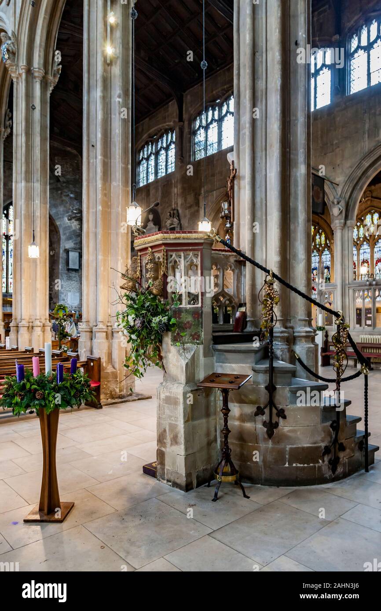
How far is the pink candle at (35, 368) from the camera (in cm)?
334.4
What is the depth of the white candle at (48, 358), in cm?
338.1
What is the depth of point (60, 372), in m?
3.414
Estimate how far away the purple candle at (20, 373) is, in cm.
329.5
